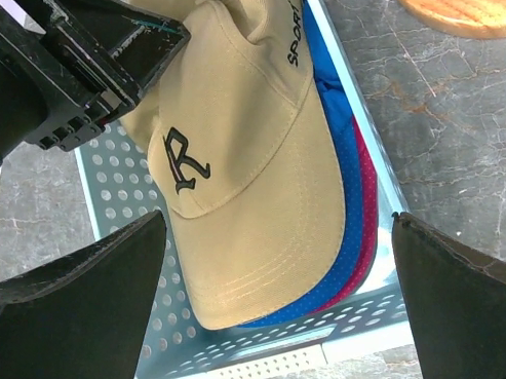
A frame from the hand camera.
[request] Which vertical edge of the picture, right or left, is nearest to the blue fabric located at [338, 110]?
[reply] right
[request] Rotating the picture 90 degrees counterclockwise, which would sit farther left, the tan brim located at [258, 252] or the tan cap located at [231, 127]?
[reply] the tan cap
